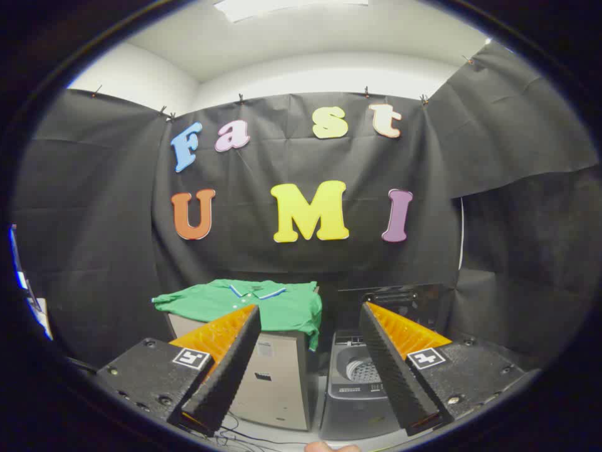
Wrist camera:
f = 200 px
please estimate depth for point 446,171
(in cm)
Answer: 85.5 cm
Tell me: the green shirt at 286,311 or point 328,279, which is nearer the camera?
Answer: the green shirt at 286,311
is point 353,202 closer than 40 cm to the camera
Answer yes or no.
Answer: no
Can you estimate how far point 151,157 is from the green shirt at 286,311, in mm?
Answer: 1377 mm
